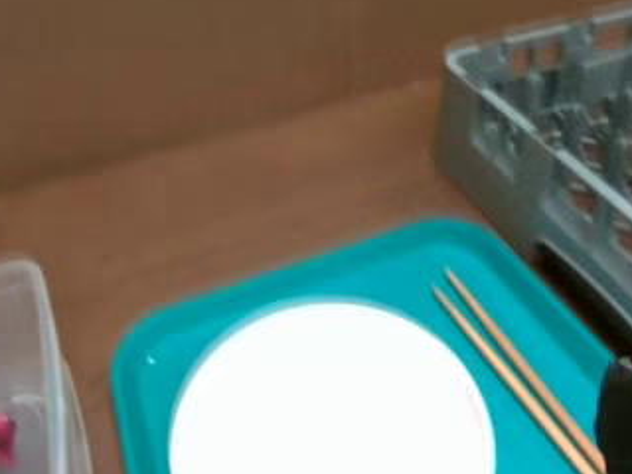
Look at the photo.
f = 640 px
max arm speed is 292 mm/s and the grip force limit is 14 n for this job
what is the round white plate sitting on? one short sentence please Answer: the plate is on a teal tray.
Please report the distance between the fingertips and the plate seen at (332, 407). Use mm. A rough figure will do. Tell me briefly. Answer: 334 millimetres.
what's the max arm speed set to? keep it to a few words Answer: 292 mm/s
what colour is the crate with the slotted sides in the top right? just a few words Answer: it's grey
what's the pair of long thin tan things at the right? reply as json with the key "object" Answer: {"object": "chopsticks"}
